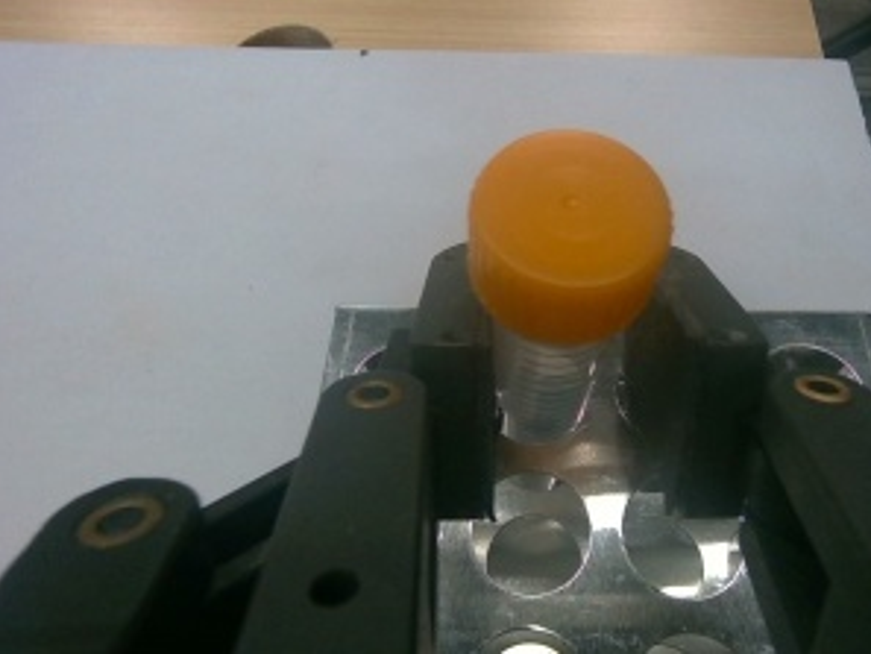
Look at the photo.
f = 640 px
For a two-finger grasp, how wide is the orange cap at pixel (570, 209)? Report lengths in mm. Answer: 19 millimeters
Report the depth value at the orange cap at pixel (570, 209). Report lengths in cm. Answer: 6.0 centimeters
